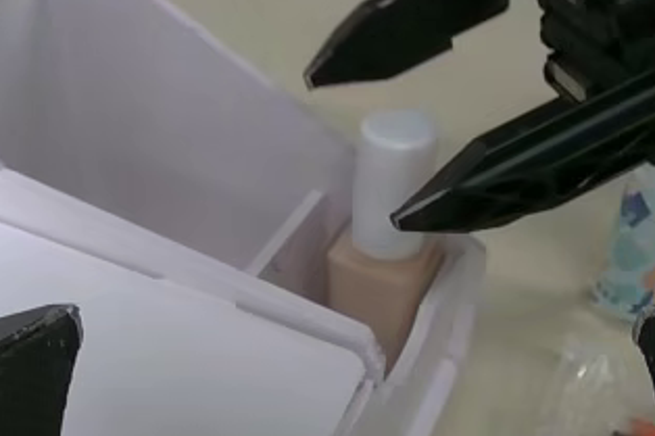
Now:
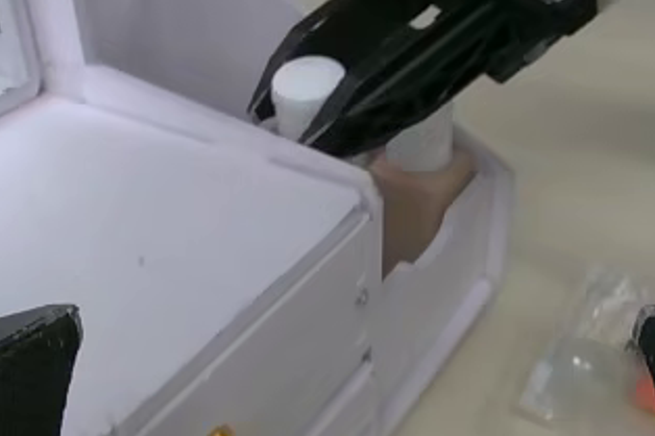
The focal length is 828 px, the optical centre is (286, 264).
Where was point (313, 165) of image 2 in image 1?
[296, 314]
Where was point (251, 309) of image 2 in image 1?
out of view
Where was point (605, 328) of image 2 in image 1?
[589, 417]
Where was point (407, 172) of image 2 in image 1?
[374, 259]
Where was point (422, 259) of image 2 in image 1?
[397, 370]
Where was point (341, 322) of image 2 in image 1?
out of view
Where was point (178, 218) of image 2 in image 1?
[132, 407]
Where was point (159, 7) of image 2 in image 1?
[59, 51]
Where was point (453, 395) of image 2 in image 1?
out of view
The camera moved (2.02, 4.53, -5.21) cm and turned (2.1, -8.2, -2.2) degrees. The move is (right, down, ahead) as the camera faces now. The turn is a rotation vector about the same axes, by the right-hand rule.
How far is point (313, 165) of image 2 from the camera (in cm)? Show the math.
Match in image 1: (296, 314)
Lens distortion: small
With the camera's turn undone = (296, 314) rotated by (-2.1, 8.2, 2.2) degrees = (413, 348)
Disparity in y = 348 - 165 = 183 px
Pixels from centre = 348 - 264 = 84 px
Depth = (focal length * move down - pixels from centre * move ahead) / disparity = (828 * 4.53 - 84 * (-5.21)) / 183 = (3750.84 - (-437.64)) / 183 = 4188.48 / 183 = 22.9 cm
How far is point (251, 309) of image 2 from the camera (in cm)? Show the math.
Match in image 1: out of view, so can't triangulate
Estimated depth ~ 18.9 cm
